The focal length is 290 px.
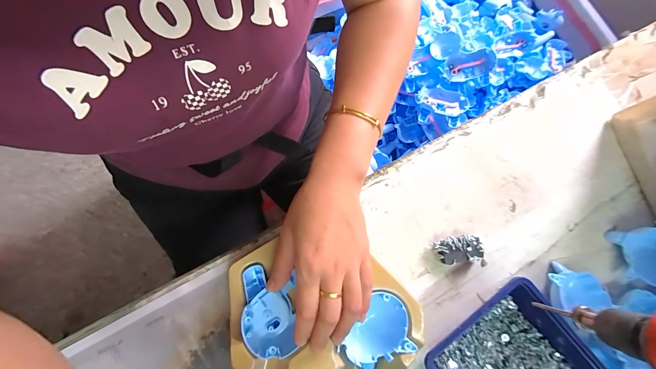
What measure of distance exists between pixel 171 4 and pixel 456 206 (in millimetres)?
351

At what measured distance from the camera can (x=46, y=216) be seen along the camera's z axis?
39.67 inches

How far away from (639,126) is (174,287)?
63.6 cm

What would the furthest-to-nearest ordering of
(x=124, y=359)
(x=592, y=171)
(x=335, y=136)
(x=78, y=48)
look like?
(x=592, y=171), (x=124, y=359), (x=335, y=136), (x=78, y=48)

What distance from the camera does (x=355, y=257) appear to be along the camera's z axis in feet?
0.836

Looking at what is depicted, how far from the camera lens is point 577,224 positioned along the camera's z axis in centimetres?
37.6

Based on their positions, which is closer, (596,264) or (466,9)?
(596,264)

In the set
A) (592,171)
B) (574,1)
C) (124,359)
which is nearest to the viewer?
(124,359)

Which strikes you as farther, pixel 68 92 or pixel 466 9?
pixel 466 9

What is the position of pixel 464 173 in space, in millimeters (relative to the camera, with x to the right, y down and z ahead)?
(179, -14, 381)

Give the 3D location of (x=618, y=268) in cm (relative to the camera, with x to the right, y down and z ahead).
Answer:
(37.2, 10.7, 37.2)

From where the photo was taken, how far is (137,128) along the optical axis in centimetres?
19.3

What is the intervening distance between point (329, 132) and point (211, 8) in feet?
0.437

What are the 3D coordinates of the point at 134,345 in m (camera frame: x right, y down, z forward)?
(-0.201, 0.167, 0.302)

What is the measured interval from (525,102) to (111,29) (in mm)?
472

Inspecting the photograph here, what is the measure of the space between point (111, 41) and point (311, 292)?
21.4 cm

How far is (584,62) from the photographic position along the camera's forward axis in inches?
17.23

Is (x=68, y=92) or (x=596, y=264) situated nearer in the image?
(x=68, y=92)

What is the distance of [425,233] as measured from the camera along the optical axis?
358 mm

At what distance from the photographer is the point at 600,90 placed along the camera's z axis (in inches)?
16.99

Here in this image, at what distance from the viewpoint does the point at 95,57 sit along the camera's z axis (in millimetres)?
162

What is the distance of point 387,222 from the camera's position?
14.02 inches

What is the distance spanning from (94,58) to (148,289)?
98.3cm
